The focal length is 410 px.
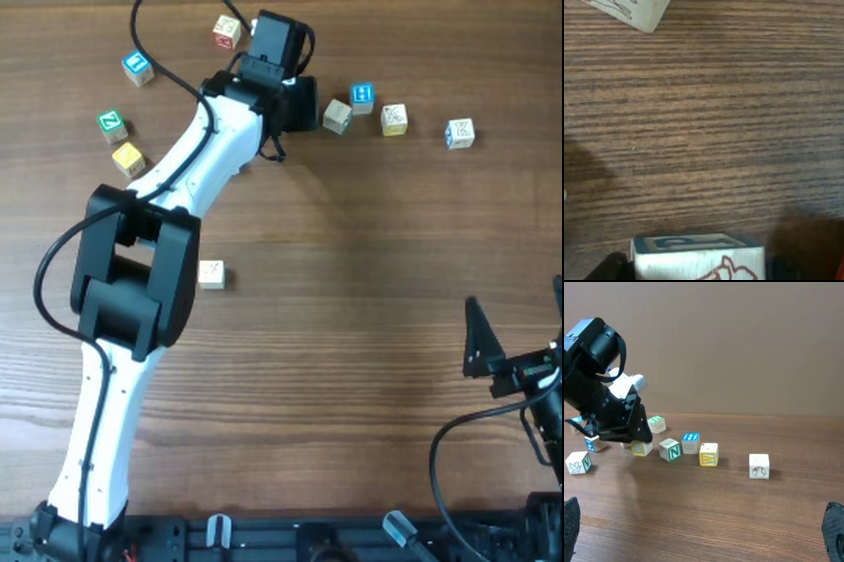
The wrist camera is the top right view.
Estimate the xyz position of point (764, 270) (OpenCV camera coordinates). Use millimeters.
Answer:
(13, 28, 89)

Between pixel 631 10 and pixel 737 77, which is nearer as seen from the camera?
pixel 631 10

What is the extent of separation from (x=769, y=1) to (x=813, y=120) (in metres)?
0.044

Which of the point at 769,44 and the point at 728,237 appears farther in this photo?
the point at 769,44

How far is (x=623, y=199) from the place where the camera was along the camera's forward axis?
0.402ft

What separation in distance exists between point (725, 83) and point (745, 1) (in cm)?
3.0

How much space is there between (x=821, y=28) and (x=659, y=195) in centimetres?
8.1

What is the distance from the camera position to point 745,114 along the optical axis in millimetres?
134

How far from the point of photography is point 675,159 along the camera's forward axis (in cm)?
12.7

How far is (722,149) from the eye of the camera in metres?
0.131

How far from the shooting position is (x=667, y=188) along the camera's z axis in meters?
0.126

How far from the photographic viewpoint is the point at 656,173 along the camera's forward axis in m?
0.125

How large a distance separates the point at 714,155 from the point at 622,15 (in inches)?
2.00

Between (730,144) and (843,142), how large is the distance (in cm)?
4.0

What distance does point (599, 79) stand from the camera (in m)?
0.125

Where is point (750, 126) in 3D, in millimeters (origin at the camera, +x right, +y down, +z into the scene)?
(15, -5, 133)

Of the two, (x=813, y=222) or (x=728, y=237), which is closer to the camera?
(x=728, y=237)

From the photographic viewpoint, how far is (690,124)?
0.129 m

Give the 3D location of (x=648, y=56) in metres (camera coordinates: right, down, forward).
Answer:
(-0.018, -0.027, 0.129)

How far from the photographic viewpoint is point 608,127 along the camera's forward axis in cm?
12.4

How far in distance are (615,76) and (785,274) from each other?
77mm
